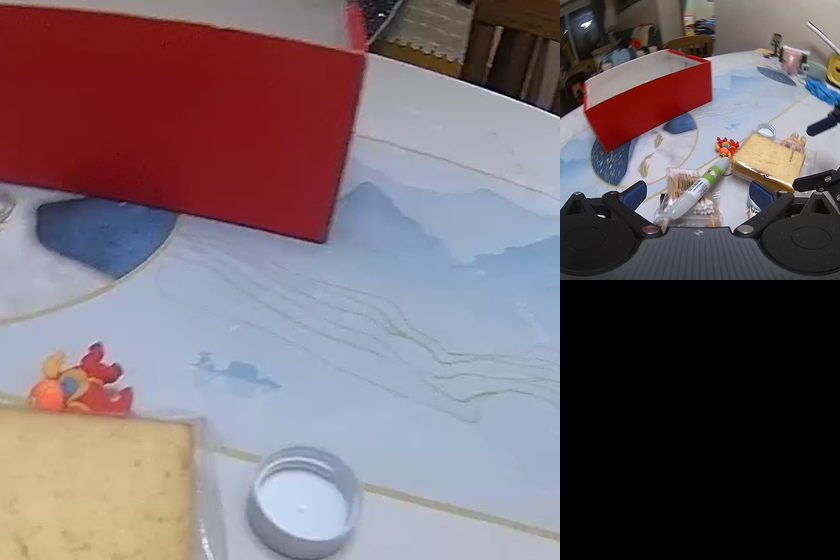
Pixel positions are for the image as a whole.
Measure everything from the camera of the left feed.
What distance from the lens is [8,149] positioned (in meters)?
0.36

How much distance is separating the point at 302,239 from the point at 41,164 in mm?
141

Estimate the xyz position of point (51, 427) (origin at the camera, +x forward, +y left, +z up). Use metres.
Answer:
(0.208, 0.070, -0.045)

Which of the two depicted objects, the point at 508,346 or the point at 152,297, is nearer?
the point at 152,297

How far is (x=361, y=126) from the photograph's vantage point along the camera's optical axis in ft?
1.65

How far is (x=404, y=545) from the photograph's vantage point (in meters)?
0.24

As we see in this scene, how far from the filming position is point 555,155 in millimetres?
556

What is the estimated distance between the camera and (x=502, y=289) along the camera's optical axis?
0.39 meters

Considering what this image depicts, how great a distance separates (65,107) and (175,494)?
21.4cm

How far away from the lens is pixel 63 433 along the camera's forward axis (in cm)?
20.8

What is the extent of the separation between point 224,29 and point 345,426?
0.577 feet

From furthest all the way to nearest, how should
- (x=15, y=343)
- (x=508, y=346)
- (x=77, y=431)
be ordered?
(x=508, y=346) → (x=15, y=343) → (x=77, y=431)

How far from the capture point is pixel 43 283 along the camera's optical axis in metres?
0.31

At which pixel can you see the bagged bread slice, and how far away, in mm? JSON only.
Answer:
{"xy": [56, 555], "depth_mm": 173}

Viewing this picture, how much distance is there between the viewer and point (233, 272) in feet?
1.13

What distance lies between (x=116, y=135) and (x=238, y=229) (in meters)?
0.08

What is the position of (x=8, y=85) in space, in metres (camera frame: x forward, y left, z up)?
(0.329, 0.127, 0.101)

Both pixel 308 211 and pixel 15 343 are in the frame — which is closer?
pixel 15 343
